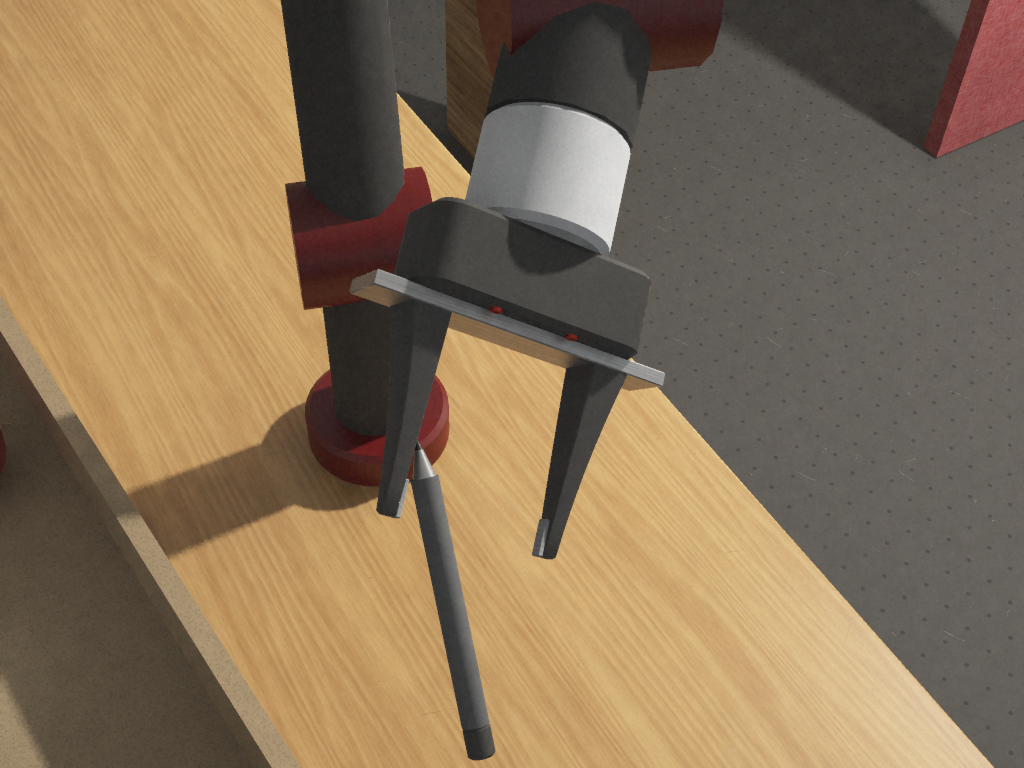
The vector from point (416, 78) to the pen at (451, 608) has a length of 1.92 m.
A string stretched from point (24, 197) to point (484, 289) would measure 0.79 m.
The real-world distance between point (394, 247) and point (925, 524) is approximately 1.12 m.
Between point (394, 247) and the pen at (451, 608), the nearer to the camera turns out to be the pen at (451, 608).
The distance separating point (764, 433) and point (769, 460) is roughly 0.05 m.
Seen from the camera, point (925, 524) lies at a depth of 1.71 m.
